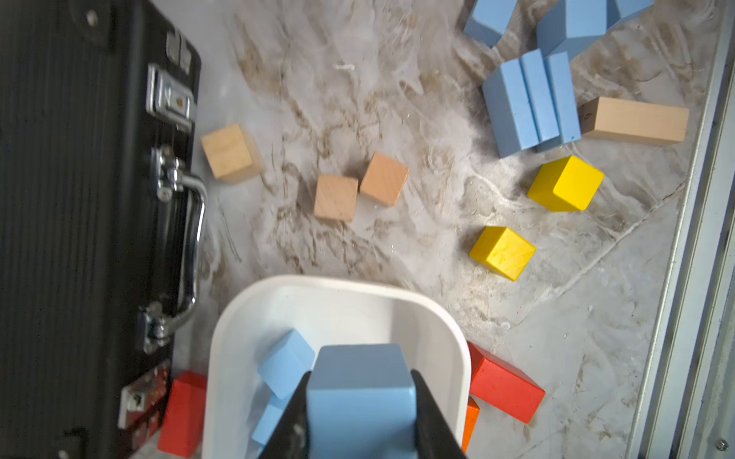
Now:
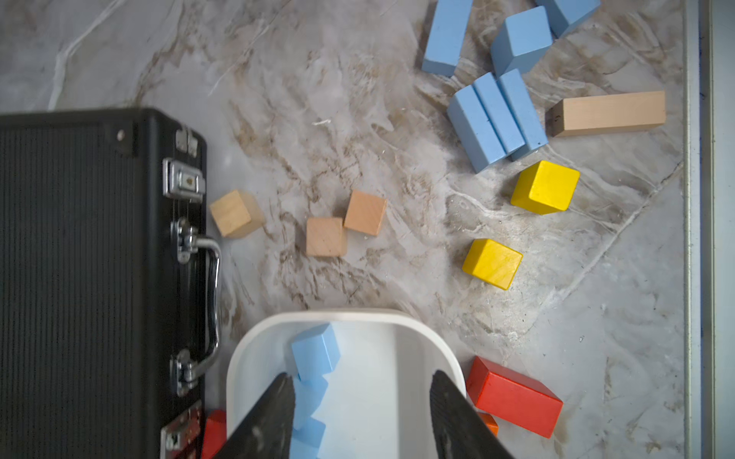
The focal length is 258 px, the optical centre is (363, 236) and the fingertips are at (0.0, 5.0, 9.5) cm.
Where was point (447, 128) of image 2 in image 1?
[478, 104]
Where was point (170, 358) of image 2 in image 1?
[138, 310]
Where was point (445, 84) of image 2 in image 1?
[484, 54]
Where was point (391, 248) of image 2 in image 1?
[401, 222]
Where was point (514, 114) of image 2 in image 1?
[554, 101]
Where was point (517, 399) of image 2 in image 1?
[506, 387]
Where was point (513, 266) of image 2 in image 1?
[525, 258]
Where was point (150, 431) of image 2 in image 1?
[108, 388]
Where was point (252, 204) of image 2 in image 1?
[252, 145]
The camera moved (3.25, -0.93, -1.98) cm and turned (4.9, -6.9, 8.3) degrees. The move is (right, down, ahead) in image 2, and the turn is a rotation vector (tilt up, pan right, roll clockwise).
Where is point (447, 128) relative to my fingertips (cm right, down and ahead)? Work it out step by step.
Same point in image 1: (478, 104)
Lens distortion: small
Corrected for the turn = (478, 104) rotated by (-4.9, 6.9, -8.3) degrees = (492, 107)
Shift in x = 492 - 447 = 45 px
Pixels from centre = 492 - 363 = 129 px
Depth = (focal length * move right - pixels from centre * move ahead) / shift = (258 * 3.25 - 129 * (-1.98)) / 45 = (838.5 - (-255.42)) / 45 = 1093.92 / 45 = 24.3 cm
Right of the camera ~ 7.9 cm
Down from the camera ~ -9.5 cm
Offset = (right, down, depth) - fingertips = (7.9, -9.5, 24.3) - (0.0, 5.0, 9.5) = (7.9, -14.5, 14.8) cm
Would the fingertips close on that exact spot? no
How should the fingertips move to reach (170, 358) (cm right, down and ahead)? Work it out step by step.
Same point in image 1: (138, 310)
Lens distortion: small
Corrected for the turn = (138, 310) rotated by (-4.9, 6.9, -8.3) degrees = (195, 355)
Shift in x = 195 - 170 = 25 px
Pixels from centre = 195 - 363 = -168 px
Depth = (focal length * move right - pixels from centre * move ahead) / shift = (258 * 3.25 - (-168) * (-1.98)) / 25 = (838.5 - 332.64) / 25 = 505.86 / 25 = 20.2 cm
Right of the camera ~ -15.1 cm
Down from the camera ~ 9.0 cm
Offset = (right, down, depth) - fingertips = (-15.1, 9.0, 20.2) - (0.0, 5.0, 9.5) = (-15.1, 4.0, 10.7) cm
Would the fingertips close on that exact spot? no
